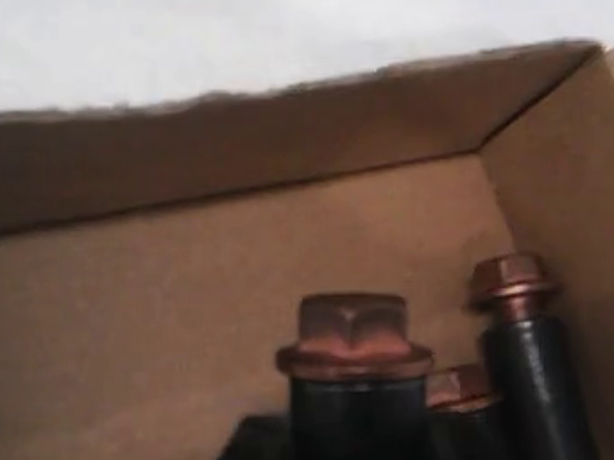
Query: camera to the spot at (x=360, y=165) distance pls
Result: approx. 19 centimeters
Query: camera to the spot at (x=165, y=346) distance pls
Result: approx. 18 centimeters
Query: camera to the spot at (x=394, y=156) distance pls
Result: approx. 19 centimeters
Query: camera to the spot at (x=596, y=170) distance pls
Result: approx. 17 centimeters
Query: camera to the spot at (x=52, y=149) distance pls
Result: approx. 14 centimeters
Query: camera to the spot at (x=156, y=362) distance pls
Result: approx. 17 centimeters
